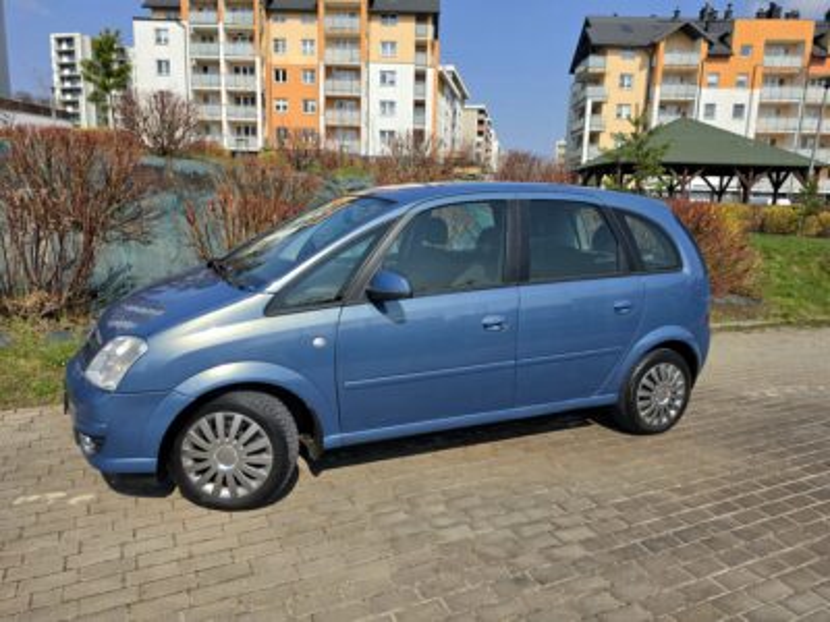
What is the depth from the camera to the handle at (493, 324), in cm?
296.1
